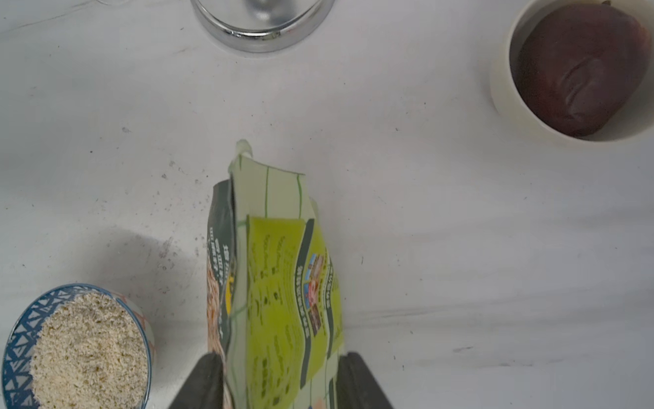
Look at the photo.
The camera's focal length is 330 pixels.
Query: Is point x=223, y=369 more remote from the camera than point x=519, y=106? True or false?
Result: false
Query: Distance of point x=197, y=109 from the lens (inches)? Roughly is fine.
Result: roughly 12 inches
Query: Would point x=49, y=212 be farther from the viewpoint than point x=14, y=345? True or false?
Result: true
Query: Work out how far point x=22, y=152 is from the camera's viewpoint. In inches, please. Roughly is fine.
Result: roughly 11 inches
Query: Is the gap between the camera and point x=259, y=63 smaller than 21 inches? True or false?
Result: true
